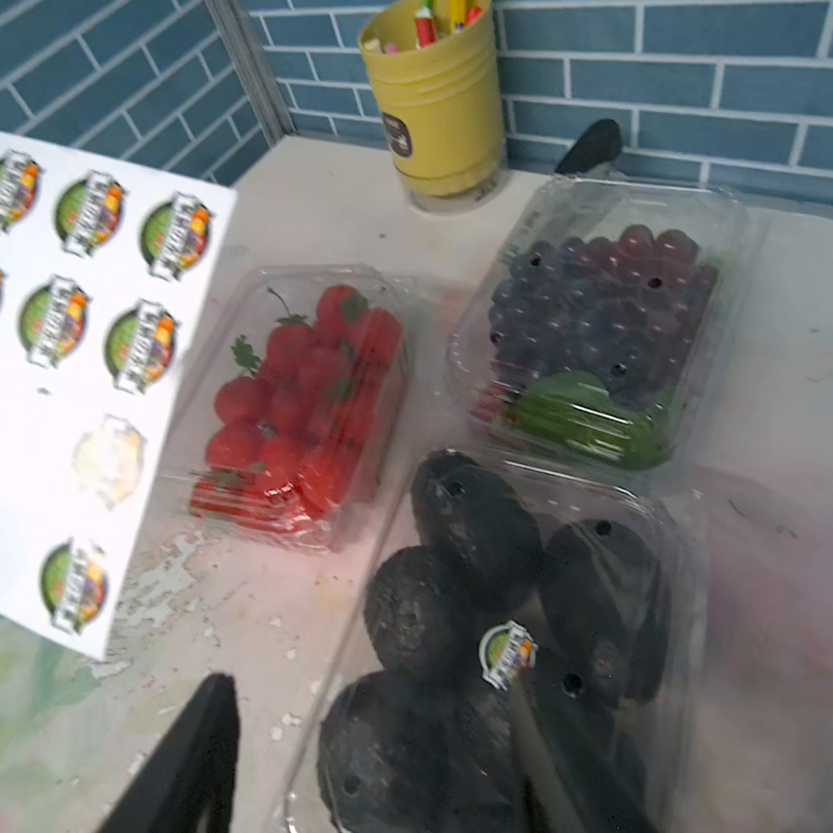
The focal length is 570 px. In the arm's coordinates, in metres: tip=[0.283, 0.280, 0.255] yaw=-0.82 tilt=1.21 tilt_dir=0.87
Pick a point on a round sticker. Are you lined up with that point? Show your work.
Round sticker: pixel (507, 654)
Spot straight below the gripper: (494, 821)
Offset right in the image ≈ 0.015 m
Offset up in the image ≈ 0.053 m
Image right, in the arm's axes = (cos(yaw), sin(yaw)) = (cos(-0.82), sin(-0.82)) = (0.682, -0.731)
Image up, in the arm's axes = (-sin(yaw), cos(yaw)) = (0.731, 0.682)
Move = offset right × image right + offset up × image up = 0.015 × (0.682, -0.731) + 0.053 × (0.731, 0.682) = (0.049, 0.025) m
Target = tip + move = (0.283, 0.280) + (0.049, 0.025) = (0.332, 0.305) m
Length of the move = √(0.049² + 0.025²) = 0.055 m
Lined up (within 0.02 m)? 0.055 ≥ 0.02, so no
